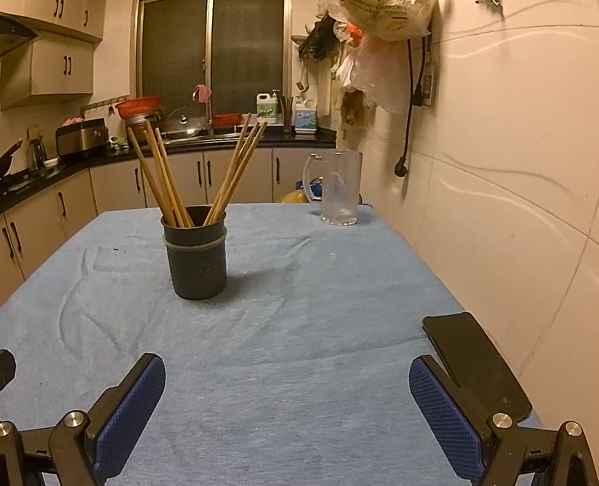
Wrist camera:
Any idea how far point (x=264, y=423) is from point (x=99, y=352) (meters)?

I get 0.195 m.

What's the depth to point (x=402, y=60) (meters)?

Depth: 0.645 m.

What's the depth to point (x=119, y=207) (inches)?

The camera is 58.8 in from point (x=119, y=207).

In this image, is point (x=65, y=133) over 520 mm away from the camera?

Yes

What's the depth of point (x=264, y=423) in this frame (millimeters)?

203 mm or so.

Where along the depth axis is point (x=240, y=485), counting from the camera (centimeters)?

It's 15.0 cm away.

